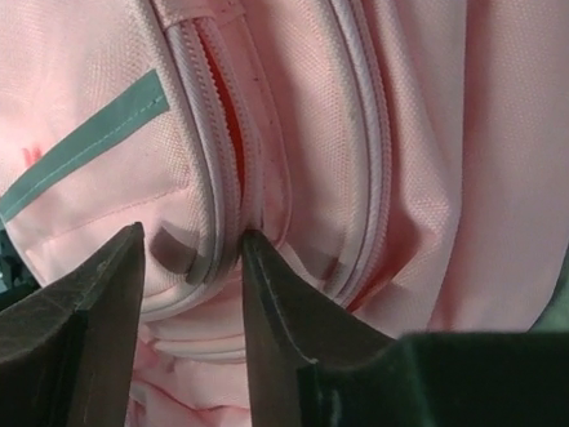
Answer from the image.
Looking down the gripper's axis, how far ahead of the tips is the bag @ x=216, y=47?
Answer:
Around 1.3 centimetres
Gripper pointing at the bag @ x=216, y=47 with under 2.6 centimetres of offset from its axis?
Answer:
No
